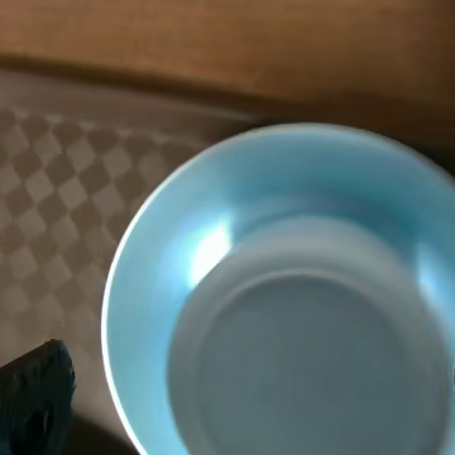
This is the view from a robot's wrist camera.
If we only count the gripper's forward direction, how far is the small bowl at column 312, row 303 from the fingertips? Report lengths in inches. Still 2 inches.
